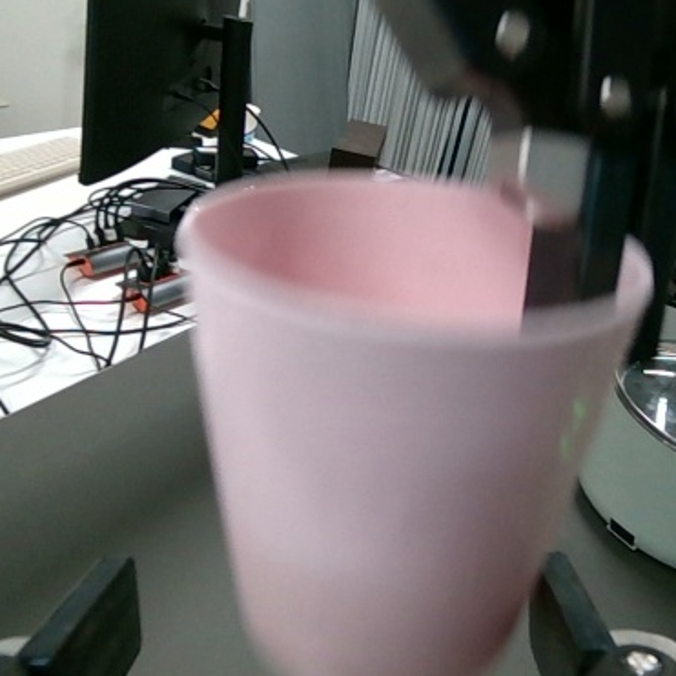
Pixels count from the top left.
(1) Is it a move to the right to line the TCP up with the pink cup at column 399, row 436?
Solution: Yes
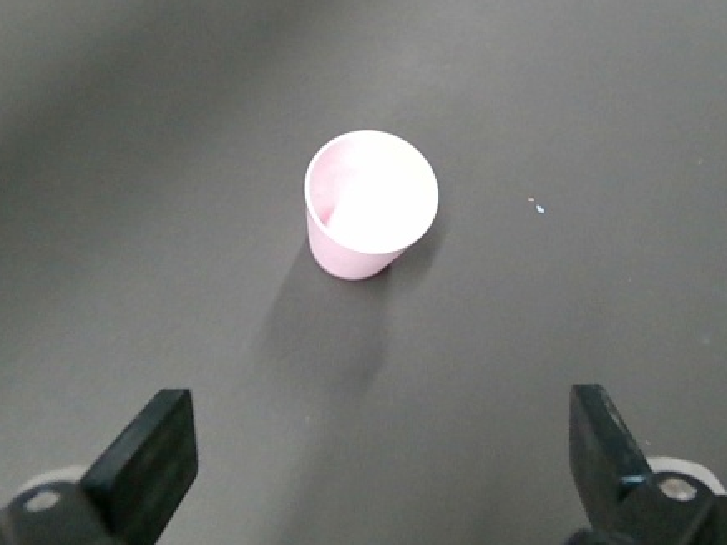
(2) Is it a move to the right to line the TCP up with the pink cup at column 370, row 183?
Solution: No
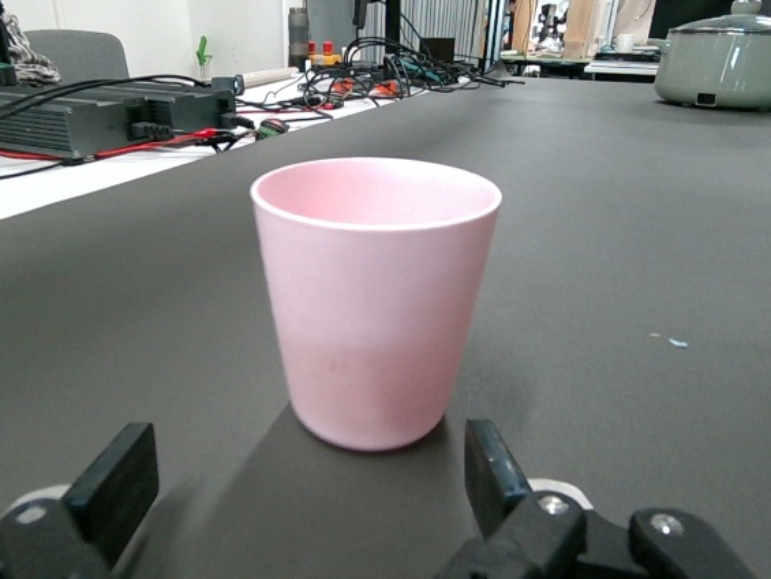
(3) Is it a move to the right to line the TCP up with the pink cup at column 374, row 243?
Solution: Yes
